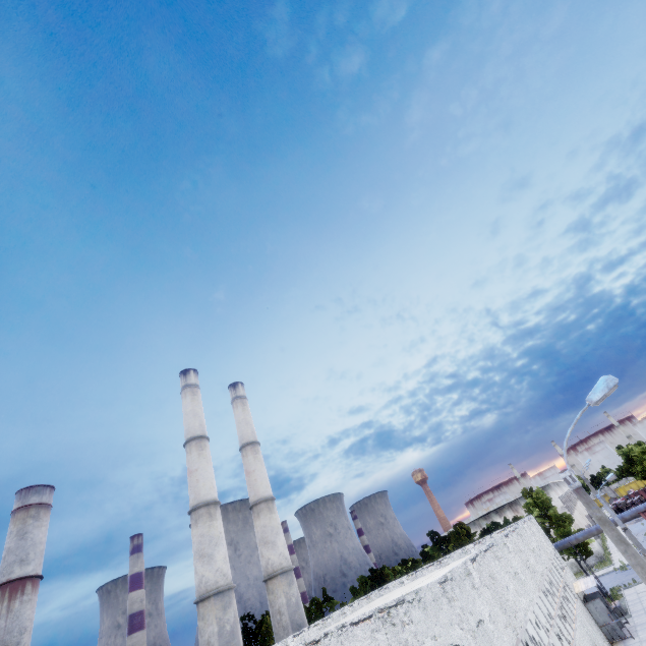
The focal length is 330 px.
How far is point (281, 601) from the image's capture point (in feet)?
89.4

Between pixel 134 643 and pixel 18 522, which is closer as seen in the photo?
pixel 18 522

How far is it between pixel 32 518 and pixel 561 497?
8592 cm

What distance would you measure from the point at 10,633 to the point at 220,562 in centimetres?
4840

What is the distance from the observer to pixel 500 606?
42.9 feet

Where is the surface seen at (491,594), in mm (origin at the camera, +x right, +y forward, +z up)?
(6896, 13230, -11300)

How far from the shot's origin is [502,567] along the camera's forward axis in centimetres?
1601

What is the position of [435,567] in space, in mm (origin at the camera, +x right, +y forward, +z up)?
(11383, 32720, -25153)

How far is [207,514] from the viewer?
2700cm

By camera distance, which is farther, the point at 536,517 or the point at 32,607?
the point at 32,607

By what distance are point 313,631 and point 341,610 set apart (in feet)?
14.2

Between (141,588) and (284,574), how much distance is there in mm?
73815

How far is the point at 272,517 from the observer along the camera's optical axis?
31670mm

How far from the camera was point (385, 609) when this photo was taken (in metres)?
11.4

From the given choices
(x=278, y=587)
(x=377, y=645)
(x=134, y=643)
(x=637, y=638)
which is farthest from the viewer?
(x=134, y=643)

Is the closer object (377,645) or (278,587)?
(377,645)

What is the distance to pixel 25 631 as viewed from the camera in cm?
4641

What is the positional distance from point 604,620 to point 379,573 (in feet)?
95.7

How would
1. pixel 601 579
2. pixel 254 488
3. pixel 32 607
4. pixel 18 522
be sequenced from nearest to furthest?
pixel 254 488 → pixel 601 579 → pixel 32 607 → pixel 18 522

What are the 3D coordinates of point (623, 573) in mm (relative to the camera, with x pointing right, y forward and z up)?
(32123, 34700, -27286)

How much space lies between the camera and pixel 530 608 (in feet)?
50.6

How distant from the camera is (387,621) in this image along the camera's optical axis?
36.8 ft

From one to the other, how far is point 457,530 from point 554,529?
33.2 feet
